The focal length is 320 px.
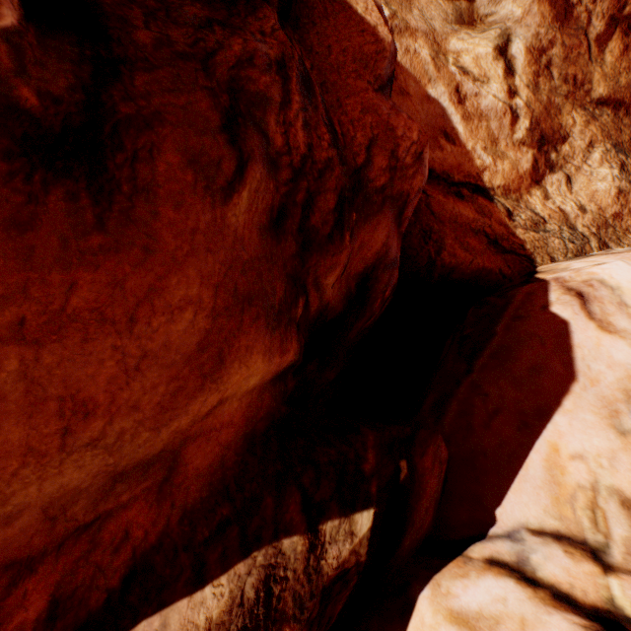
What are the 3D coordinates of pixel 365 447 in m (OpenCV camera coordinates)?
(0.46, 1.22, 2.93)

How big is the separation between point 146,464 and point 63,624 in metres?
0.97

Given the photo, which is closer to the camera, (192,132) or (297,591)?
(192,132)

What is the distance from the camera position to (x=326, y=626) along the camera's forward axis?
2.78 metres

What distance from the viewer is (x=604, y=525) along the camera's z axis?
361 centimetres

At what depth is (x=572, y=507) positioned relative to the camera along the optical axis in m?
3.80

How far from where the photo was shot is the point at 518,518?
3.85 m

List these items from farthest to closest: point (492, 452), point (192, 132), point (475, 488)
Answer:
point (492, 452)
point (475, 488)
point (192, 132)

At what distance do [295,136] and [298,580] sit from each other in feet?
13.4

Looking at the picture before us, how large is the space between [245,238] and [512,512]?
14.8 ft

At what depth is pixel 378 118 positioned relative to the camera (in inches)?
181

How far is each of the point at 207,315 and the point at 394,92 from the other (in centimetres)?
812

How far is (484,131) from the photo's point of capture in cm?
804

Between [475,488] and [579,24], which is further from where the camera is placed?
[579,24]

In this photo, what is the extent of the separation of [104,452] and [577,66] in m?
12.6

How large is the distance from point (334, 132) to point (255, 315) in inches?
108

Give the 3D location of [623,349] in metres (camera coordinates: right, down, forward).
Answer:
(5.01, 0.55, 5.13)

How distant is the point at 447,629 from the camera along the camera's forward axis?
2834mm

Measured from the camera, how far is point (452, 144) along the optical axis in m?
8.02

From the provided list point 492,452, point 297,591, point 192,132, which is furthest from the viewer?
point 492,452

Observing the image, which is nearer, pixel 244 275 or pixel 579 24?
pixel 244 275

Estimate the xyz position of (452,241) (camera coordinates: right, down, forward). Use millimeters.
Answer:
(3381, -1843, 7812)

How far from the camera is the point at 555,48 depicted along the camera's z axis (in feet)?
25.9
